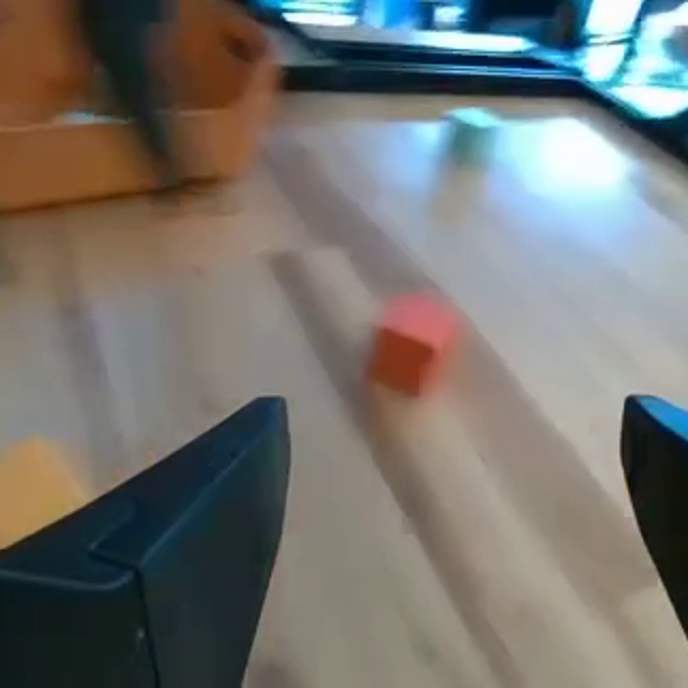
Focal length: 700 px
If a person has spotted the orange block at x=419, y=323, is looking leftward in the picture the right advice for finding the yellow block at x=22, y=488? Yes.
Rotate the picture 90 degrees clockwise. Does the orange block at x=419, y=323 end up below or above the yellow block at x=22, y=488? Below.
